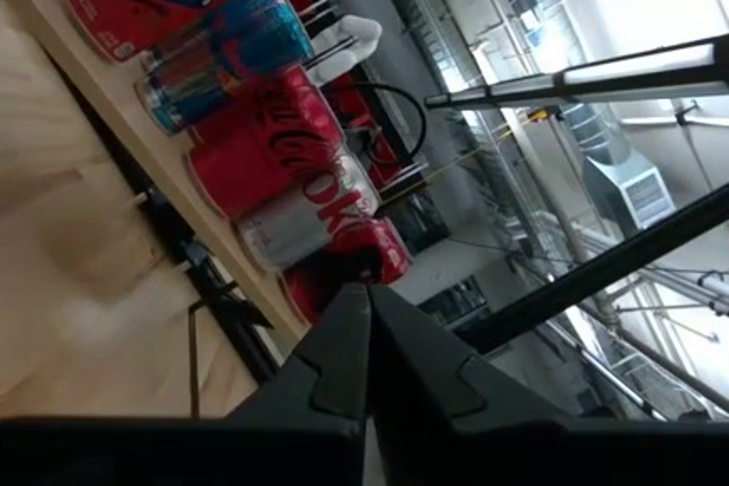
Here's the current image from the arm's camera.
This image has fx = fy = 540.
Prompt: Give me a length estimate for the red cola can at (275, 129). (in m)
Response: It comes to about 0.121 metres.

Prompt: What is the depth value of the red cola can at (275, 129), in m?
Response: It's about 0.427 metres away.

Prompt: the red cola can at (275, 129) how wide
(in m)
Response: Probably around 0.083 metres.

Prompt: What's the z-distance of the canned beverage at (294, 227) from the camera, in m?
Response: The depth is 0.466 metres.

Prompt: Need to know how long the canned beverage at (294, 227) is before moving on. (in m)
Response: It comes to about 0.119 metres.

